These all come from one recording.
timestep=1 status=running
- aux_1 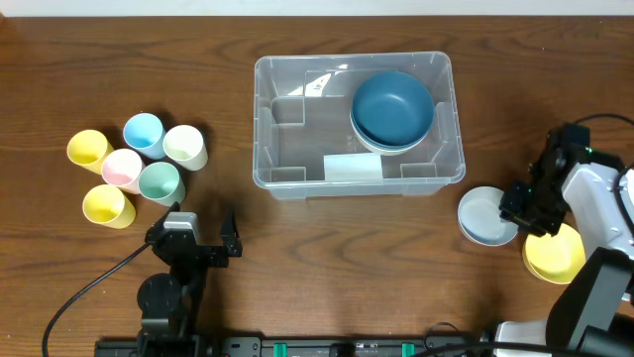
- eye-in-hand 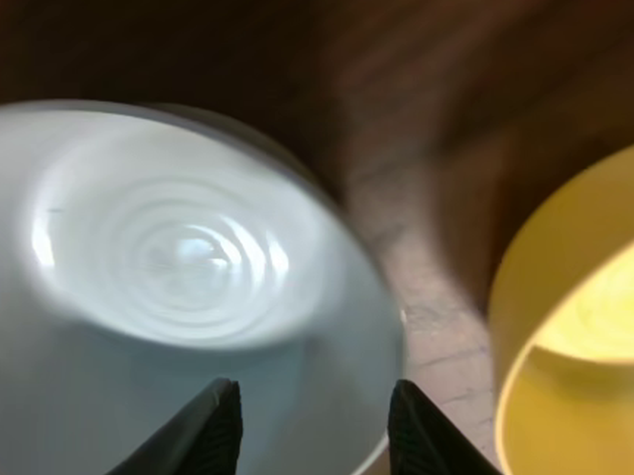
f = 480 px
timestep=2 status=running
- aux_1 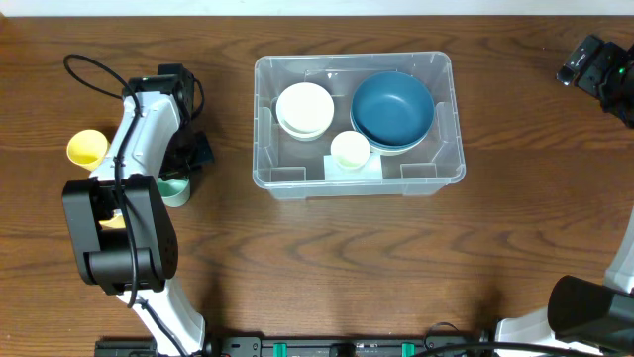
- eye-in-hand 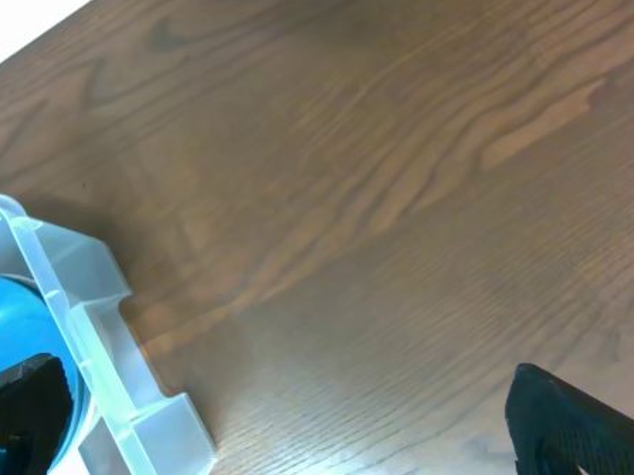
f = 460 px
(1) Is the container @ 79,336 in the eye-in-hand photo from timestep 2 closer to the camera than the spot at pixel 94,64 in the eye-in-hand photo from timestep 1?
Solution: nope
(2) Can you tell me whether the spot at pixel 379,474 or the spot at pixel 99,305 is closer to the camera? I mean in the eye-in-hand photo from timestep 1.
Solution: the spot at pixel 99,305
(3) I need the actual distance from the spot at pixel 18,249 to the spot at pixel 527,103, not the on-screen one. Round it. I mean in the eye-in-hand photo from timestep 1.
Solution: 6 inches
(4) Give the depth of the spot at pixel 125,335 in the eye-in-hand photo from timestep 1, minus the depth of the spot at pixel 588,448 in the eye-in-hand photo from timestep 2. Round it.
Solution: 3 inches
